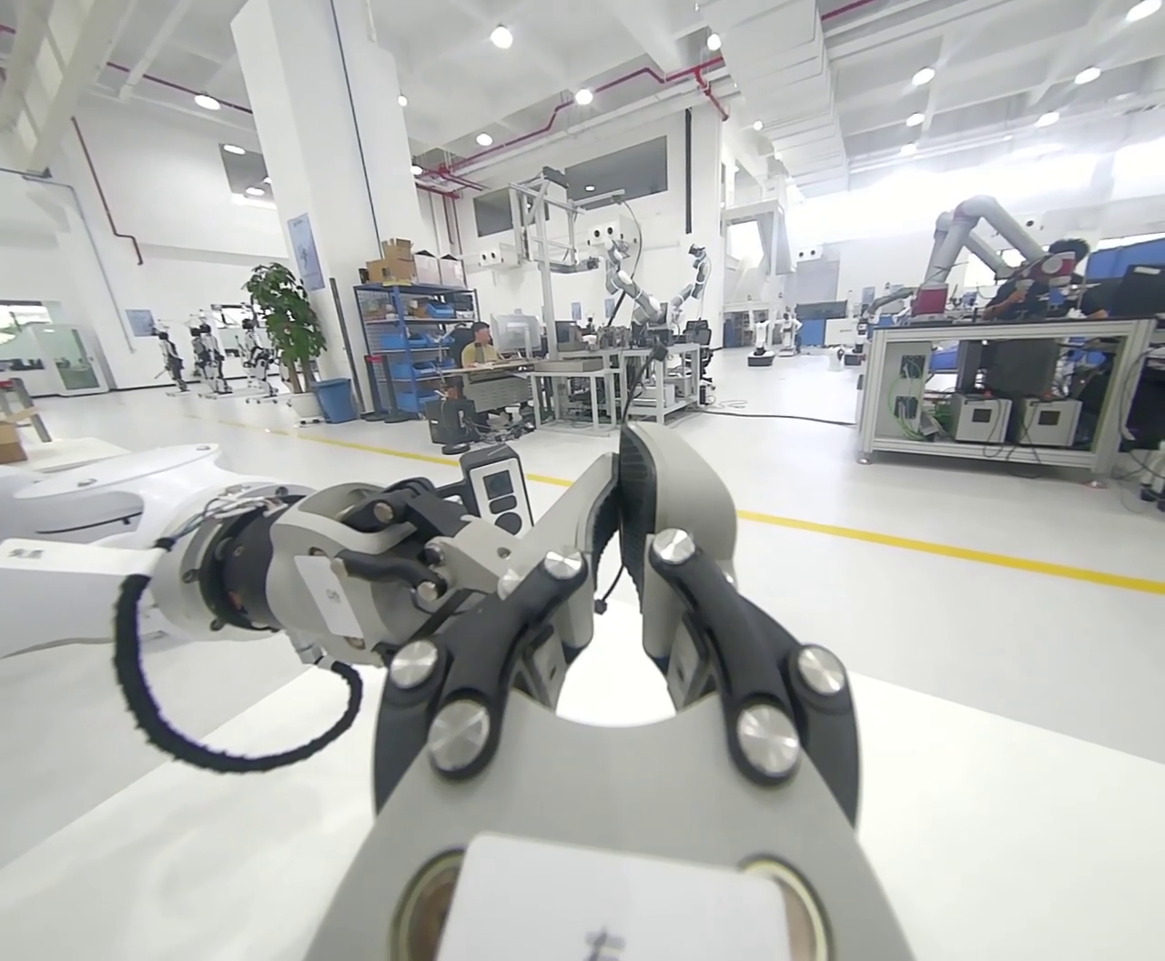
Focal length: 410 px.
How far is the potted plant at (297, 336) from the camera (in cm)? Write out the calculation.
Physical size ≈ 46.6 cm
Edges: (275, 345), (320, 327)
Size in pixels = √((320 - 275)² + (345 - 327)²) = 48 px
Depth = focal length × physical size / size in pixels = 410 × 46.6 / 48 = 398.0 cm
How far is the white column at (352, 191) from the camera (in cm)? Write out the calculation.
Physical size ≈ 126.2 cm
Edges: (279, 210), (411, 177)
Size in pixels = √((411 - 279)² + (210 - 177)²) = 136 px
Depth = focal length × physical size / size in pixels = 410 × 126.2 / 136 = 380.5 cm
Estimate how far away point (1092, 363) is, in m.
2.459
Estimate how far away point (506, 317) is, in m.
4.017
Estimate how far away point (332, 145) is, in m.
3.700
